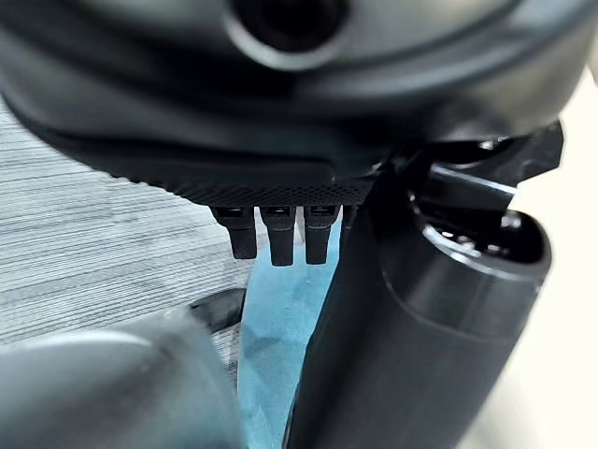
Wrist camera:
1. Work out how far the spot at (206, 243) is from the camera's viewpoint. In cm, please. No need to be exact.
61 cm
